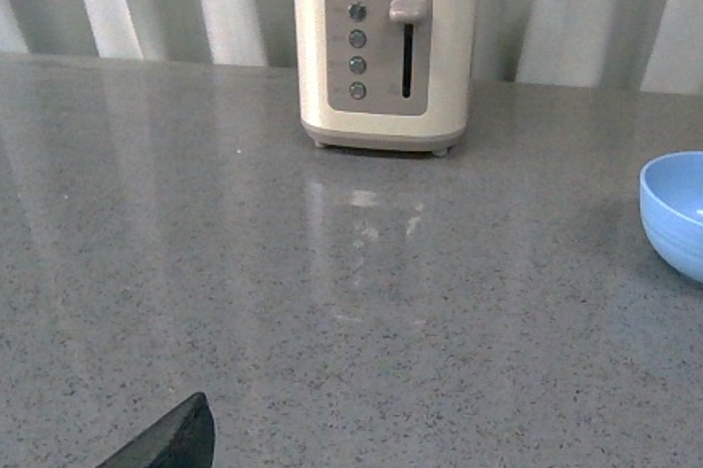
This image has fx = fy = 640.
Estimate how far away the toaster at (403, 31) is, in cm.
51.6
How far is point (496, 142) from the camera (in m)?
0.622
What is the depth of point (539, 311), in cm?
37.8
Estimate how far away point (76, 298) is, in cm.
37.4
